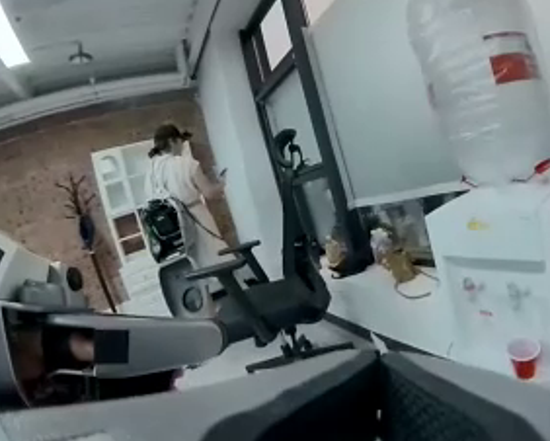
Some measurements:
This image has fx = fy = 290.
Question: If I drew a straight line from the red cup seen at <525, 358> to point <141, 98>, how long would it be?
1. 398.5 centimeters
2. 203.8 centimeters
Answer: 1

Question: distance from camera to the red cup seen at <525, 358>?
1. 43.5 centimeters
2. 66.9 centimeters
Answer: 1

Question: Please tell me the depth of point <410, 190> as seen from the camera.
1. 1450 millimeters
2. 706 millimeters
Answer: 1

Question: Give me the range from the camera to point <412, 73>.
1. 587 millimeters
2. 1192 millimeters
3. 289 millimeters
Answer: 2

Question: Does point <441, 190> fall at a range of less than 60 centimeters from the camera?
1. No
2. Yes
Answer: 1

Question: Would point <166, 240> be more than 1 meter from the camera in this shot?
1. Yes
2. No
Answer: 1

